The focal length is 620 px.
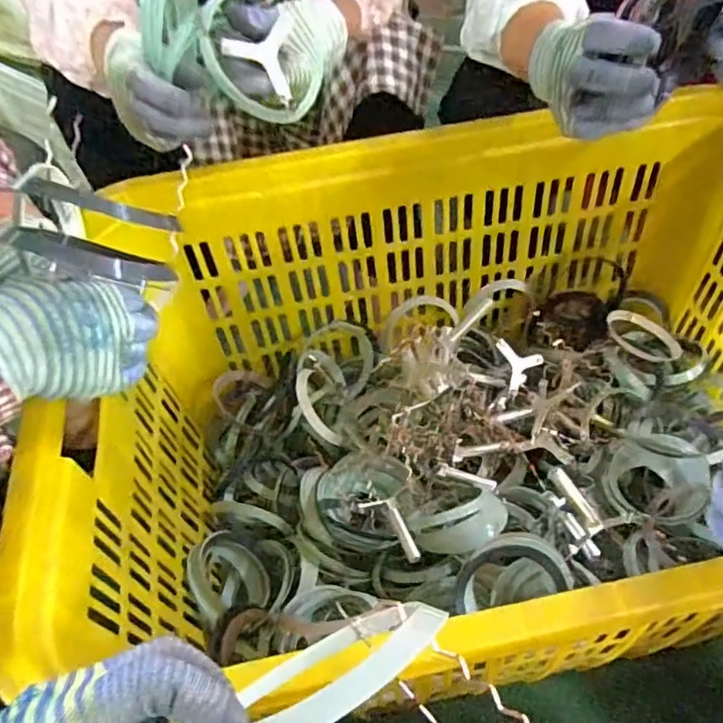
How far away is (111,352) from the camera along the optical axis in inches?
18.06

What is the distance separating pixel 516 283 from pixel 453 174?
20.3 centimetres

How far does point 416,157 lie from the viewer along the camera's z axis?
2.521ft

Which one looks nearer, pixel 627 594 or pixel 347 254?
pixel 627 594

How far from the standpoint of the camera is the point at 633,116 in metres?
0.57

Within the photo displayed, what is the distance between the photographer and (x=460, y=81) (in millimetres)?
809

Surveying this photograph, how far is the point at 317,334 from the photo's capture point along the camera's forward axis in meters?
0.90

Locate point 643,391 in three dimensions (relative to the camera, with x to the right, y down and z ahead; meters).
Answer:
(0.396, 0.045, 0.838)

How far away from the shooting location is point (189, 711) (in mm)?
203

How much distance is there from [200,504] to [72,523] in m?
0.32

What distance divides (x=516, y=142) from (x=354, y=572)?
55.3cm

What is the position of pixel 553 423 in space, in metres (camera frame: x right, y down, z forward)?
(0.250, 0.084, 0.777)

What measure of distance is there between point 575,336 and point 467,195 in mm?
303

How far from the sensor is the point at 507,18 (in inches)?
29.10

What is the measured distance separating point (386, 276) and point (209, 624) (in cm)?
50.0

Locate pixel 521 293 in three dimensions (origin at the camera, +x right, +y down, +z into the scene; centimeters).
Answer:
(23.9, -9.2, 92.6)

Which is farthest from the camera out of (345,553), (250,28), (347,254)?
(347,254)

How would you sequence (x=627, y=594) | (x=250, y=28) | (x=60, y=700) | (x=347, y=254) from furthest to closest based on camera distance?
1. (x=347, y=254)
2. (x=250, y=28)
3. (x=627, y=594)
4. (x=60, y=700)

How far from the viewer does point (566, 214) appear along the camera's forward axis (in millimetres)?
846

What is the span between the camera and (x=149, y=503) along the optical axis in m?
0.66

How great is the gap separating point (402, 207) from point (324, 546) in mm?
432

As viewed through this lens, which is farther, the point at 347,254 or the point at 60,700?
the point at 347,254

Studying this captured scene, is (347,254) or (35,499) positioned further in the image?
(347,254)
